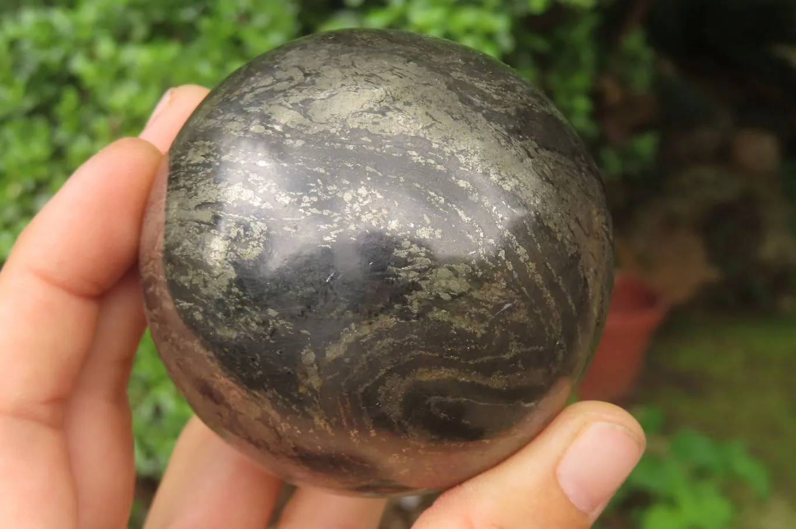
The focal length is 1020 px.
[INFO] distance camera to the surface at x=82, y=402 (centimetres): 18.5
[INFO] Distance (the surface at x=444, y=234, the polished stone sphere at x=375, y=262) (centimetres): 1.1
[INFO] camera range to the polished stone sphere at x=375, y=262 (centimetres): 15.1
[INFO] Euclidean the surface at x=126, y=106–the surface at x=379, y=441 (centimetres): 10.4
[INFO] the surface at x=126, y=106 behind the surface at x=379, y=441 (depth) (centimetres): 6.3
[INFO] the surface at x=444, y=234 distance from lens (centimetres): 15.2
